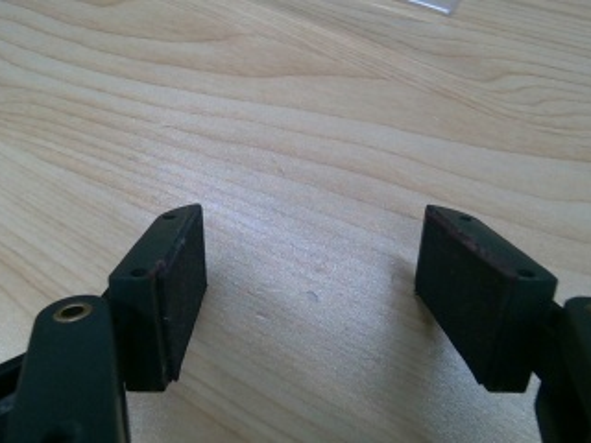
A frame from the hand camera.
Looking at this photo, is the spot at pixel (x=512, y=342) or the spot at pixel (x=248, y=41) farther from where the picture was taken?
spot at pixel (x=248, y=41)
Quick one: depth of the spot at pixel (x=211, y=126) in centimetres? Roughly is fine. Number only.
14
How far are the spot at pixel (x=228, y=270) and the spot at pixel (x=512, y=342) from each other in centimetres? Roughly is fine. Number only.
7
Depth to the spot at pixel (x=272, y=161), please. Measure in centimetres. Roughly is fine. Number only.
13
If you measured straight from the spot at pixel (x=248, y=41) to the spot at pixel (x=117, y=312) with a ruler, what would you get in centimetres? Roughly is fine. Number only.
13
Compute the depth of the spot at pixel (x=412, y=37) in camera coordinates. Measure in centimetres. Roughly is fine. Number only.
16
How far does the spot at pixel (x=228, y=270) lie from the point of view of this shot in centimetres? Roughly is fine. Number only.
11
